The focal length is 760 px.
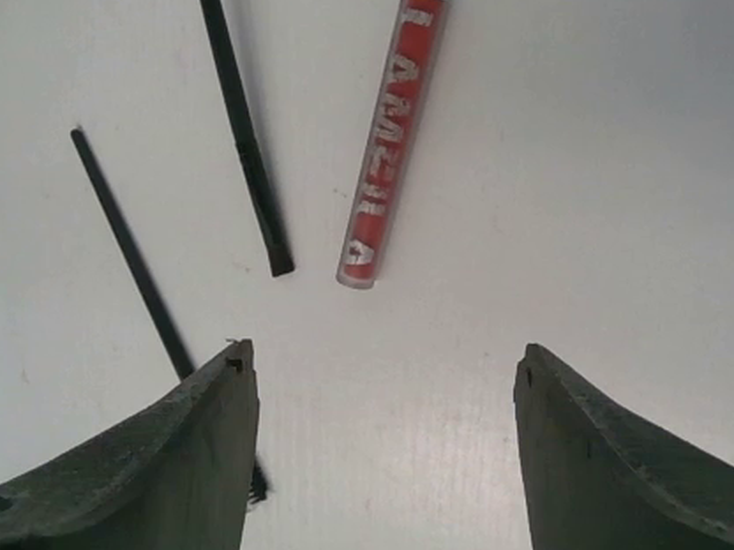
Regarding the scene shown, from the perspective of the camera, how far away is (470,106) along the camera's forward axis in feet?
0.748

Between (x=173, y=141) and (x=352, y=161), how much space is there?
8.4cm

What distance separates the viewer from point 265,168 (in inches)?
10.83

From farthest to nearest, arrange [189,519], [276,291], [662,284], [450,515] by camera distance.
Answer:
[276,291] > [450,515] > [662,284] > [189,519]

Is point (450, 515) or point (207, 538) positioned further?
point (450, 515)

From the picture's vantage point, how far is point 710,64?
19.0 centimetres

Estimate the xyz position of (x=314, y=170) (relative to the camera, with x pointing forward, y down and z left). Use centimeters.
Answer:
(26.3, -3.6, 1.8)

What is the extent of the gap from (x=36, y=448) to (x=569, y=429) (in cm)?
34.3

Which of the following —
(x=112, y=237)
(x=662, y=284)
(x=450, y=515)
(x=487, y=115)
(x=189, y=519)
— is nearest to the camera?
(x=189, y=519)

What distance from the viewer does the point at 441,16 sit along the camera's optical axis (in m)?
0.225

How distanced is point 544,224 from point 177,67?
15.8 centimetres

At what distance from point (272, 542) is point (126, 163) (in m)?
0.164

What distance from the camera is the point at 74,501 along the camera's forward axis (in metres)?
0.077

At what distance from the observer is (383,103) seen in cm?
23.2

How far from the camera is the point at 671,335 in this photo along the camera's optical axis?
20.4cm

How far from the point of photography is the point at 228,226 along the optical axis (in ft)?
0.949

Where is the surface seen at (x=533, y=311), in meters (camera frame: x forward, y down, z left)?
(0.225, 0.011, -0.050)

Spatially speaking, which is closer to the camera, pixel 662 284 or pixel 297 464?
pixel 662 284

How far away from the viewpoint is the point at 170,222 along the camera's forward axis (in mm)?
306

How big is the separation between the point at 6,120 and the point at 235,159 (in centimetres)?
14.3

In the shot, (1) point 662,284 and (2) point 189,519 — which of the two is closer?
(2) point 189,519

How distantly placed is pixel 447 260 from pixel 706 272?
7.7 centimetres

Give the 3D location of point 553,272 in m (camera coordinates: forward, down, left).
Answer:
(0.220, -0.001, -0.054)
